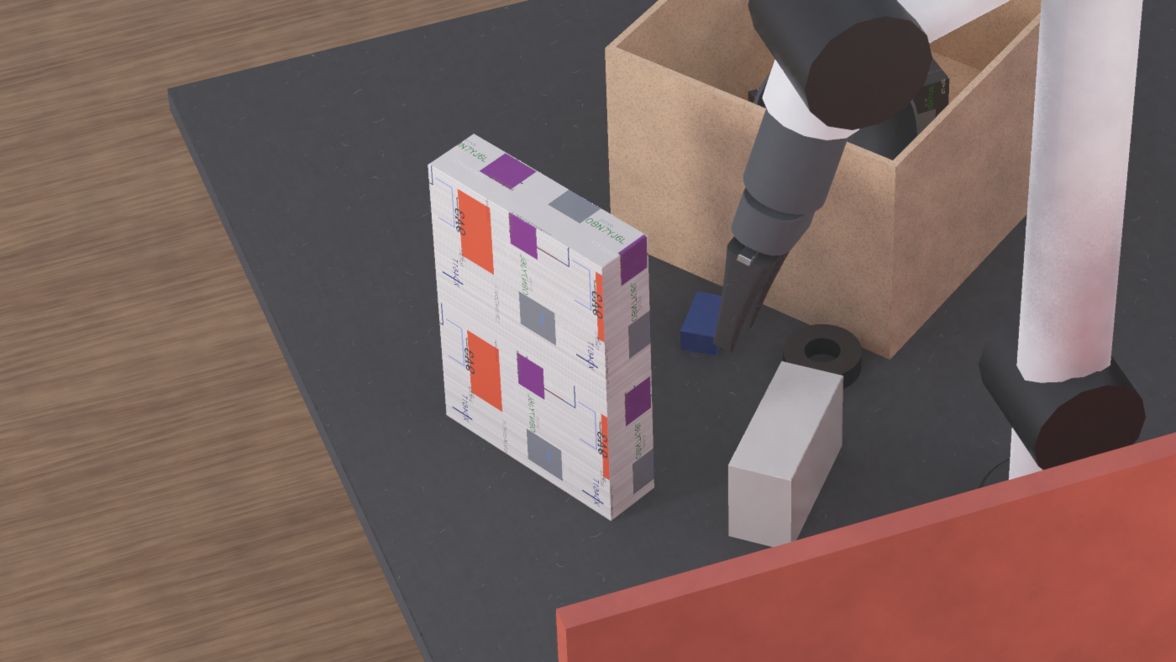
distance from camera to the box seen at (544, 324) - 3.2 m.
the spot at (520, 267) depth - 3.2 m.
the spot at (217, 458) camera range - 4.5 m.
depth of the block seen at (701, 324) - 3.4 m.
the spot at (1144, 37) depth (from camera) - 3.8 m.
